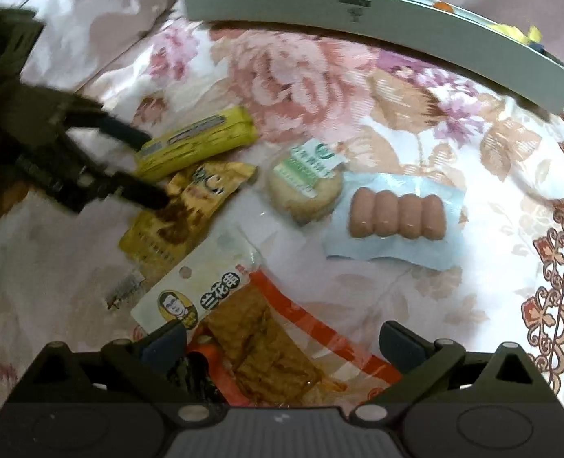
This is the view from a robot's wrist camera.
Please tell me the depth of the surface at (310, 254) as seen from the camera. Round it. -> Approximately 18 centimeters.
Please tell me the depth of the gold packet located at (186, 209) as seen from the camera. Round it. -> Approximately 20 centimeters.
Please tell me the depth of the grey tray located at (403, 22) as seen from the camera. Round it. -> Approximately 16 centimeters.
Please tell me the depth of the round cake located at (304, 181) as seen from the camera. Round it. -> Approximately 18 centimeters.
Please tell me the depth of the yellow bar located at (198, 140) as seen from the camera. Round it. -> Approximately 22 centimeters.
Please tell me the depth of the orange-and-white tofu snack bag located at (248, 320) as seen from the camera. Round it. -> Approximately 14 centimeters.
